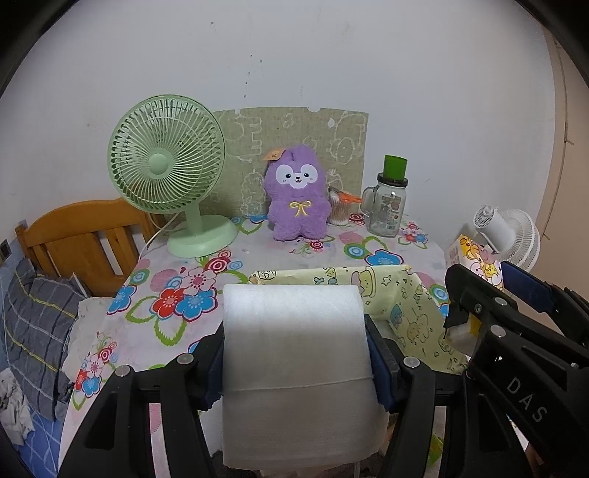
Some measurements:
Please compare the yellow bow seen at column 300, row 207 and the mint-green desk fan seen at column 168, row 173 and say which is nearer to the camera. The mint-green desk fan
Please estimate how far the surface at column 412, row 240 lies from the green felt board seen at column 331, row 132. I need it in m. 0.329 m
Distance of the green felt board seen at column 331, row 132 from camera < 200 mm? No
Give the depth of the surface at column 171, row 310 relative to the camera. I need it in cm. 32.0 cm
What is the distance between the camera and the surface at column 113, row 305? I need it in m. 0.311 m
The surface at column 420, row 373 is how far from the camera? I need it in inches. 2.6 in
